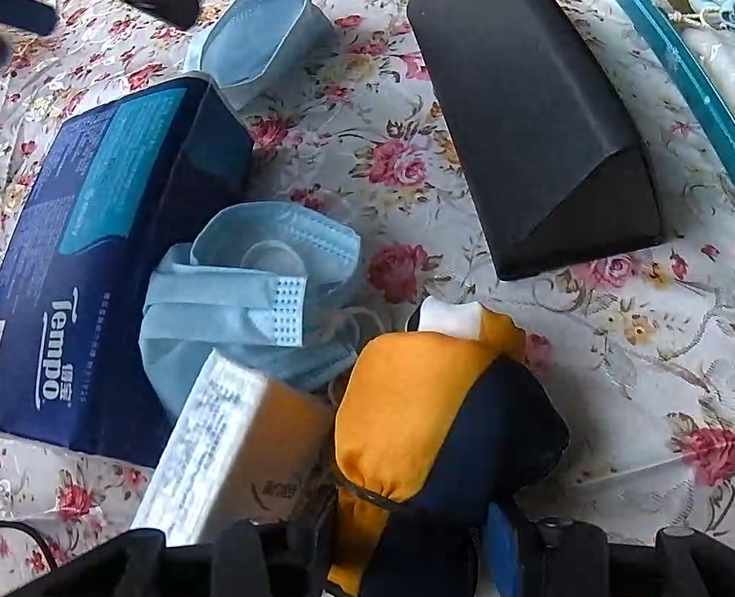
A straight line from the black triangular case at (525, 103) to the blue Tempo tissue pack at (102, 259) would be 14.8 centimetres long.
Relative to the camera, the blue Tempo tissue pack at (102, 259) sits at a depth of 17.5 centimetres.
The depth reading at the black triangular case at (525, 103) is 16.3 centimetres.
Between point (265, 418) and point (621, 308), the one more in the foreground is point (265, 418).
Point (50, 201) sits 20.3 centimetres from the camera.
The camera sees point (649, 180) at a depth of 14.2 centimetres.
